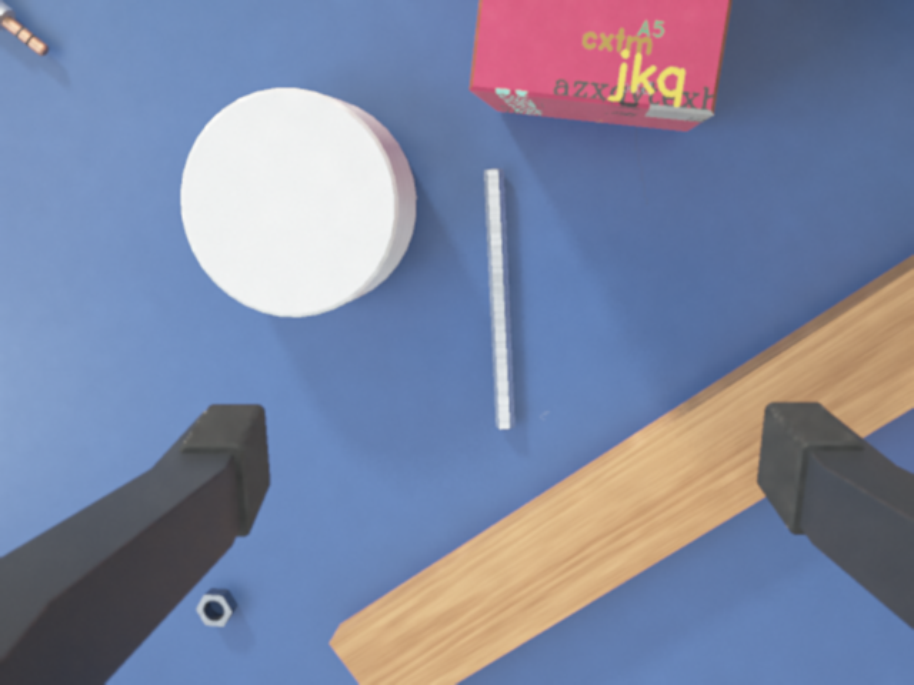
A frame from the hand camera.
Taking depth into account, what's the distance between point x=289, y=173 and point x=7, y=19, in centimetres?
9.7 centimeters.
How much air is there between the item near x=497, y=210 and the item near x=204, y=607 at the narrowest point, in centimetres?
9.7 centimeters.
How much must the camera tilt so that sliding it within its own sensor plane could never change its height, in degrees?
13 deg.
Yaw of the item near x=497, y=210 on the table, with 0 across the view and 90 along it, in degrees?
87 deg.
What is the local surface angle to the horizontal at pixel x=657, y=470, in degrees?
0 deg.
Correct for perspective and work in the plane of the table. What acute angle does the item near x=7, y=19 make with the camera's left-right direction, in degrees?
38 deg.
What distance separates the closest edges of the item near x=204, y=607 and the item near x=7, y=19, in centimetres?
16.0 centimeters.
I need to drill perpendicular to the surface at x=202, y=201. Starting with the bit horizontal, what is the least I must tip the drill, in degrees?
90 deg.
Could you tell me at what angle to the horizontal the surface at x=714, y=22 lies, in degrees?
0 deg.
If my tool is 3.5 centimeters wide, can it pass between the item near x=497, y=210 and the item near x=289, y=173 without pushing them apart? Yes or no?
No.
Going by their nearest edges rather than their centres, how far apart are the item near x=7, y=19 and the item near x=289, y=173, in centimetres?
5.7 centimeters.
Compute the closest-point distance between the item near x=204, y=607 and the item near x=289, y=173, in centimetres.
9.1 centimeters.
